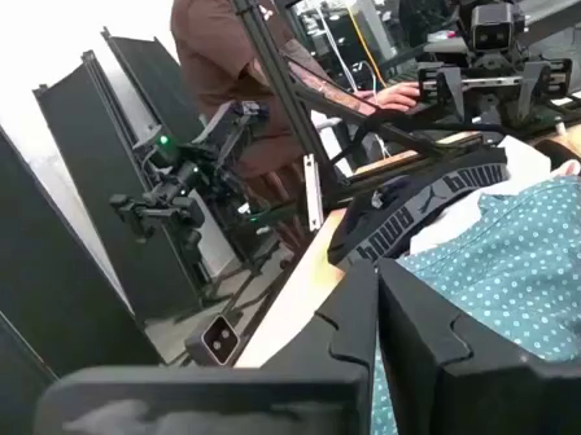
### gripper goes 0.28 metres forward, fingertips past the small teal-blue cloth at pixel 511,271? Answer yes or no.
yes

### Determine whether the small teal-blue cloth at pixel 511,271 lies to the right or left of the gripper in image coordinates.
right

